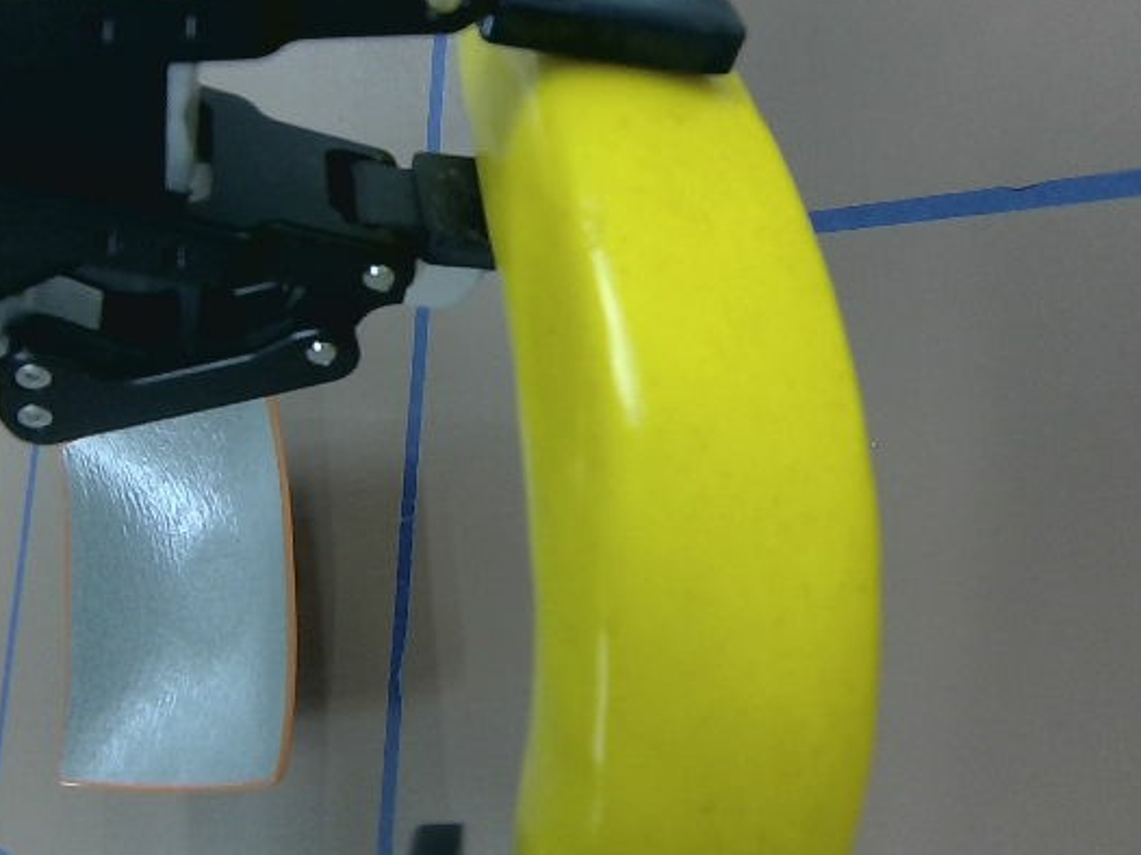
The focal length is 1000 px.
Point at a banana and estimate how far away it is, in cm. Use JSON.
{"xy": [697, 463], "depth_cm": 13.0}
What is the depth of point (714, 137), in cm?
15.9
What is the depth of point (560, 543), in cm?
13.9
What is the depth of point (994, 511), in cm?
36.8
